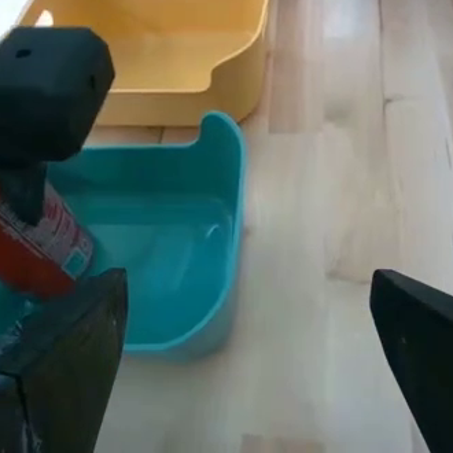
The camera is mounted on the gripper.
**Question:** camera to the red can located at (35, 256) distance pls
Use centimeters.
**Answer:** 26.1

**Question:** What lateral offset do the fingertips have to make up to be aligned with the red can located at (35, 256)? Use centimeters.
**Answer:** left: 11.4

